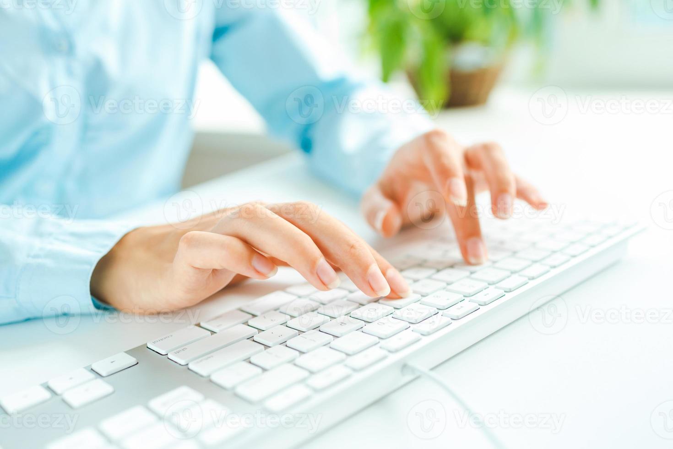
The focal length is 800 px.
The keyboard key at (211, 344) has a depth from the camera of 31.8 centimetres.
